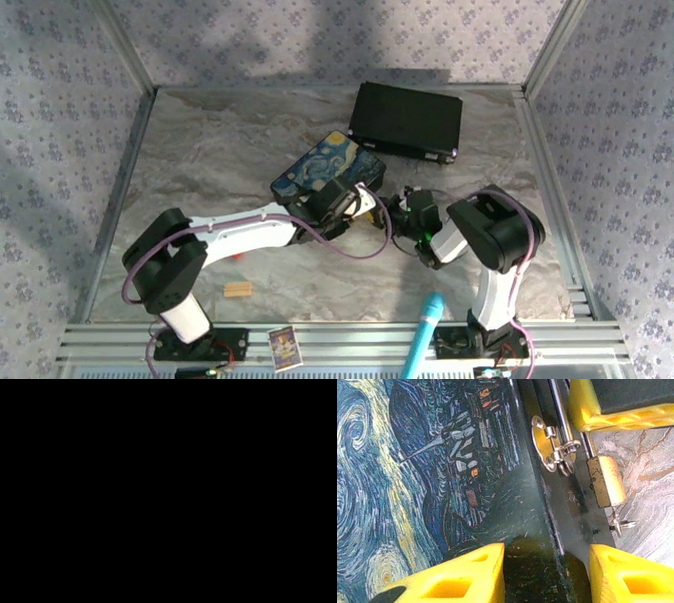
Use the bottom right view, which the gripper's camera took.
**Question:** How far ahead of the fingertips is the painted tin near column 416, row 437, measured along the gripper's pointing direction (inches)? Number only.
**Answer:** 1.7

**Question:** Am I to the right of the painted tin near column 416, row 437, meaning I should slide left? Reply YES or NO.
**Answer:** YES

